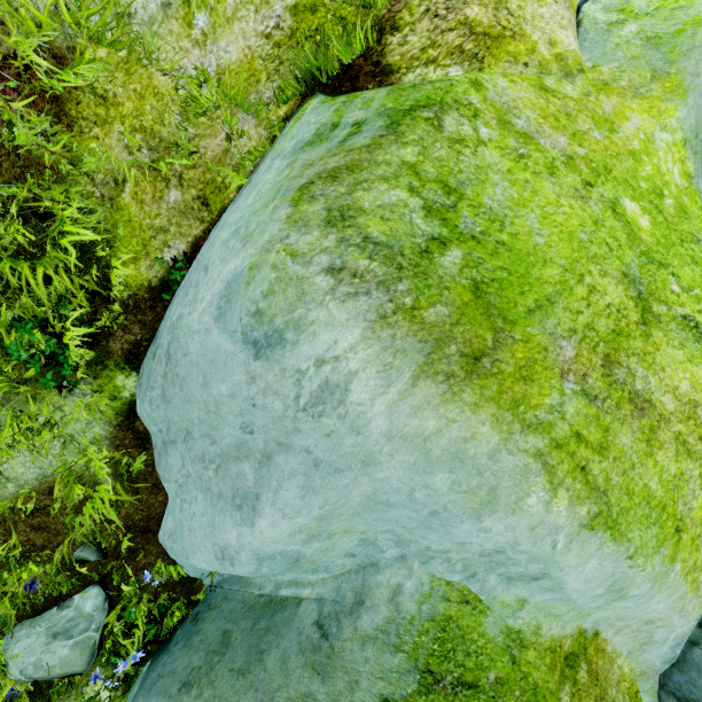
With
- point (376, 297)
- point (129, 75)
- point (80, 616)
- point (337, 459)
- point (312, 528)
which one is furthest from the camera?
point (80, 616)

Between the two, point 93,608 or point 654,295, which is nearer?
point 654,295

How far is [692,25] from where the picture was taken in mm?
3067

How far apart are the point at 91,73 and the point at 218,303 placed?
5.83 ft

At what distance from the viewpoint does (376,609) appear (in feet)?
6.85

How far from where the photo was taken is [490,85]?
2.43 meters

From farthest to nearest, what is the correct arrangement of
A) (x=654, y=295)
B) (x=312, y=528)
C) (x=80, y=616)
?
(x=80, y=616) → (x=654, y=295) → (x=312, y=528)

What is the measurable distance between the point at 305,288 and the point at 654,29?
3.94 meters

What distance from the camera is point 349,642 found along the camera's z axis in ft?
6.73

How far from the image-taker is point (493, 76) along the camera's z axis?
2.51 meters

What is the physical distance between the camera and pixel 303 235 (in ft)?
5.95

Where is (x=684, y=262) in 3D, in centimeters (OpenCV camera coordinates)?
(237, -63, 258)

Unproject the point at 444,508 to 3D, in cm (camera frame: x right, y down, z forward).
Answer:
(46, 77, 177)

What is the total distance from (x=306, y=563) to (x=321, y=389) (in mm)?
1229

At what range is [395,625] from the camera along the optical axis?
199 cm

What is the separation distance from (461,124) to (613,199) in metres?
1.22

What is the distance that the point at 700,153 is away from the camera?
3.12 meters

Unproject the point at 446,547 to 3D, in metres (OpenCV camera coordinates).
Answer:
(0.51, 1.04, 1.92)

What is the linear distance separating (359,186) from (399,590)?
2.23 m

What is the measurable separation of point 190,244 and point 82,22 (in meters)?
1.38

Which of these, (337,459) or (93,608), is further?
(93,608)

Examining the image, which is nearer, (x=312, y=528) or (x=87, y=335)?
(x=312, y=528)

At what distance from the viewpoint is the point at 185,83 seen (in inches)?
103
